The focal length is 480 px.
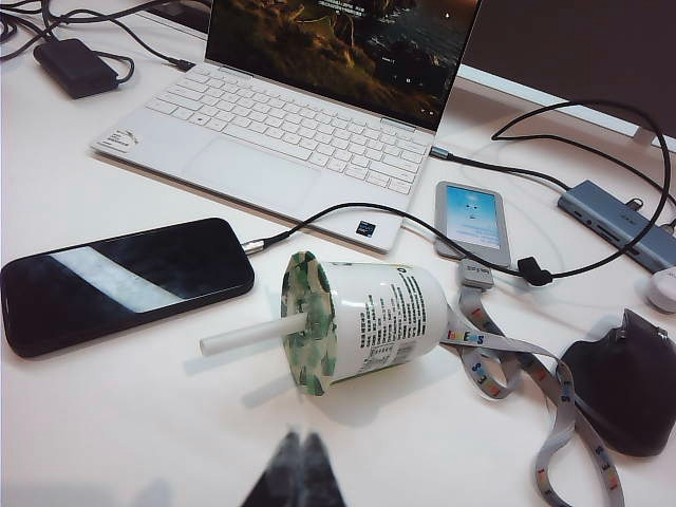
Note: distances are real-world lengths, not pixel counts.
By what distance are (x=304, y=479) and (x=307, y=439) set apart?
2.3cm

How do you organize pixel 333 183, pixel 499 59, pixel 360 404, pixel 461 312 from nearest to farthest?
pixel 360 404, pixel 461 312, pixel 333 183, pixel 499 59

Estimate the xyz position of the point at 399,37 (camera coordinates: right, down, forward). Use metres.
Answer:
(0.061, -0.236, 0.530)

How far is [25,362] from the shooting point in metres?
0.30

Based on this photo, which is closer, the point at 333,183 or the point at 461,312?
the point at 461,312

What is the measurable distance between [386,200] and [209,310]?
0.650 feet

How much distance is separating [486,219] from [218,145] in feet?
0.90

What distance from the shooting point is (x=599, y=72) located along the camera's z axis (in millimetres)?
598

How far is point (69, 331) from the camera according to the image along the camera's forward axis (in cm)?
31.4

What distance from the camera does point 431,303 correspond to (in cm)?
31.0

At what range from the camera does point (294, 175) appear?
0.46 meters

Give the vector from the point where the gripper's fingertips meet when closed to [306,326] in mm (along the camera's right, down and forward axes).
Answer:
(-14, 10, 204)

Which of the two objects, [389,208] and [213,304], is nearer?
[213,304]

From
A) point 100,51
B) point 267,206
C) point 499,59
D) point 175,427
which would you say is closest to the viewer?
point 175,427

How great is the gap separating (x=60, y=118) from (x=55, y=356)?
28.0cm

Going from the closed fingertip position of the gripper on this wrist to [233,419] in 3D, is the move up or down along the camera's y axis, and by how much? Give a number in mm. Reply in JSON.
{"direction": "down", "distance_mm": 67}

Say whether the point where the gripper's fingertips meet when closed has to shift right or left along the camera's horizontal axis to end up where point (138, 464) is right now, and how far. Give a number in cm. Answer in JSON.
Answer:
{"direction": "left", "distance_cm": 10.8}

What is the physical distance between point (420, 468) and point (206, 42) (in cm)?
52.6

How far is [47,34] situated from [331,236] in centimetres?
44.0

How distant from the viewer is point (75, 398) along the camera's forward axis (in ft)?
0.96

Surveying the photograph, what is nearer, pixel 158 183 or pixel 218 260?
pixel 218 260

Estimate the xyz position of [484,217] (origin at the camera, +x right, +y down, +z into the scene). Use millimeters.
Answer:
(137, -34, 470)

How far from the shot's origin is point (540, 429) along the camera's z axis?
32.7cm

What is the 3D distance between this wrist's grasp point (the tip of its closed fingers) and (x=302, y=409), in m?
0.23

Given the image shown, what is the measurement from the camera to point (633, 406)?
1.042 feet

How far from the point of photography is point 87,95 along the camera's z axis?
1.683 feet

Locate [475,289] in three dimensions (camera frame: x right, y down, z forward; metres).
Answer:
(0.109, 0.031, 0.398)
